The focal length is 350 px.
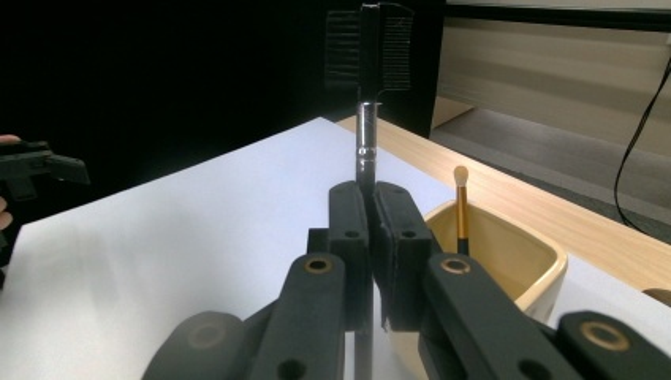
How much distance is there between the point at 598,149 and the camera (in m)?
1.549

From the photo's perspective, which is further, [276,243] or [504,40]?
[504,40]

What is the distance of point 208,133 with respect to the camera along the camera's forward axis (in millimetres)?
822

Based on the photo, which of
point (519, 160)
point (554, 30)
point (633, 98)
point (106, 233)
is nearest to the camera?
point (106, 233)

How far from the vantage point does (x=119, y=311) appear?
1.105ft

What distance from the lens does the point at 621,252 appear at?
0.341 meters

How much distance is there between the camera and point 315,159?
1.746 ft

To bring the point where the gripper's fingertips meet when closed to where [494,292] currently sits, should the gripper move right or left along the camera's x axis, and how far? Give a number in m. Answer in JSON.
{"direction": "right", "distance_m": 0.019}

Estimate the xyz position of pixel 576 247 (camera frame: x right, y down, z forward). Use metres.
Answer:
(0.251, 0.061, 0.353)

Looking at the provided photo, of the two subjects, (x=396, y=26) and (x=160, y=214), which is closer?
(x=396, y=26)

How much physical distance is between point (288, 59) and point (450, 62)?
992mm

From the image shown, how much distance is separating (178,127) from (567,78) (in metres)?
1.285

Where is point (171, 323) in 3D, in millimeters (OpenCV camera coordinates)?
(-152, 126, 317)

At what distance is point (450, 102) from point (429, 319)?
198.5 centimetres

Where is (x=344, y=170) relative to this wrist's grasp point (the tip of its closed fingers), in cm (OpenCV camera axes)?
(0.4, -3.3, 38.5)

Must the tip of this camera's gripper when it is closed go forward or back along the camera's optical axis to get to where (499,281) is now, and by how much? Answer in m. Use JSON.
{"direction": "forward", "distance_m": 0.126}

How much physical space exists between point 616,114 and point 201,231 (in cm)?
135.1

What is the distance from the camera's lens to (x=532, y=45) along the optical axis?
4.127ft

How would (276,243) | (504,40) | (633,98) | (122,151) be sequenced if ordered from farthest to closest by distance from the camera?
1. (504,40)
2. (633,98)
3. (122,151)
4. (276,243)

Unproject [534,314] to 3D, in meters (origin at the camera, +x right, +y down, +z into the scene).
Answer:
(0.103, 0.065, 0.177)

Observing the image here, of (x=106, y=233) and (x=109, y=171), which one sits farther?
(x=109, y=171)

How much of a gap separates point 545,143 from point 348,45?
1.874 m

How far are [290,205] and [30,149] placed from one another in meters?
0.278

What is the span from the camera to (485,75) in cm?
146.5

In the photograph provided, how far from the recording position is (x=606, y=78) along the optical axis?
1.116m

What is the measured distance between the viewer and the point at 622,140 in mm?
1152

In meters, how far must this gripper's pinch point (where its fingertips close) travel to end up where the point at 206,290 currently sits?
0.287
